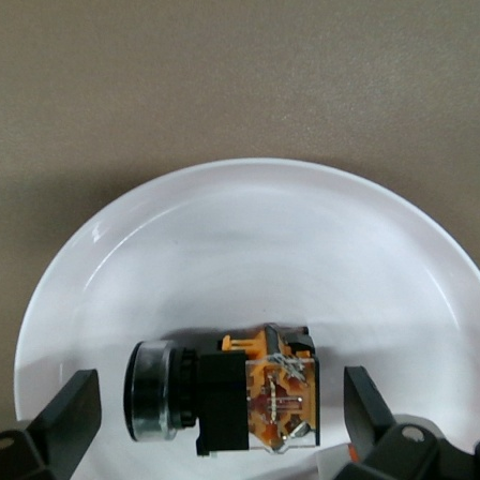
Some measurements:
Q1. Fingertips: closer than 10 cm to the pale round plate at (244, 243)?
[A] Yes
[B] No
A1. [A] Yes

